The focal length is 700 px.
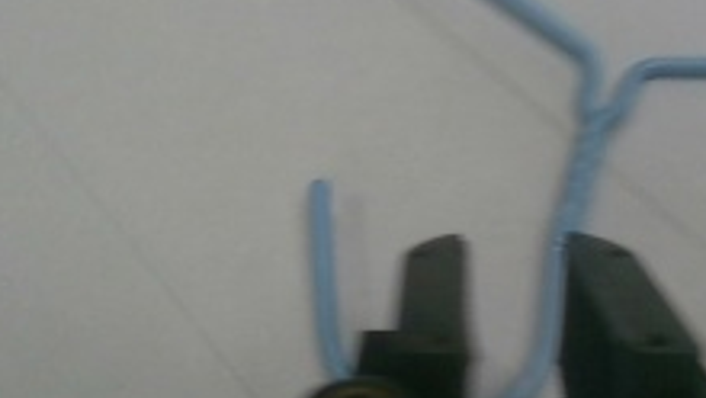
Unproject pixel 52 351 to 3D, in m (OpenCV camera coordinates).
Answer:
(-0.064, 0.033, 0.159)

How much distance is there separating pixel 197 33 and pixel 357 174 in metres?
0.06

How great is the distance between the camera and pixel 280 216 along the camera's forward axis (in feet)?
0.54

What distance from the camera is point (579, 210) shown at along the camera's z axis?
5.93 inches

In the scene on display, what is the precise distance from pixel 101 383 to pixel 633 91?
137 mm

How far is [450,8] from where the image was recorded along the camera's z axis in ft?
0.60

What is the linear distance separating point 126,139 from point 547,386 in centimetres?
11.7

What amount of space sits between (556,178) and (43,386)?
12.1 cm

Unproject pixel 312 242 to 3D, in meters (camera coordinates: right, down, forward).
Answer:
(-0.008, 0.010, 0.159)

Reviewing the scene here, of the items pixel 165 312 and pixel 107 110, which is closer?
pixel 165 312

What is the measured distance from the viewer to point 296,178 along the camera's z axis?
0.17 metres

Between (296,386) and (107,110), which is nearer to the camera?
(296,386)

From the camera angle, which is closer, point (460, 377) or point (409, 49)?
point (460, 377)

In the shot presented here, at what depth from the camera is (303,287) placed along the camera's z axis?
155mm

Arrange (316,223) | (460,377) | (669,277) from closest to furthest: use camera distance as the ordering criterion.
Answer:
(460,377), (669,277), (316,223)

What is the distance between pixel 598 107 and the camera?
0.16 meters

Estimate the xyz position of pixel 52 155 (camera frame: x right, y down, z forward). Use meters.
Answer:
(-0.072, -0.010, 0.183)

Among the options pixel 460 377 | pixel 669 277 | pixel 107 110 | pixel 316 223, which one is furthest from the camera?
pixel 107 110

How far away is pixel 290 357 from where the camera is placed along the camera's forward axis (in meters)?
0.15

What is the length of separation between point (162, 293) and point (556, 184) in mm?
92

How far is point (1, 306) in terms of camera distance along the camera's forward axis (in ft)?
0.55

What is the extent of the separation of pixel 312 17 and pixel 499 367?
0.10 meters

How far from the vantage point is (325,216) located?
0.531 feet
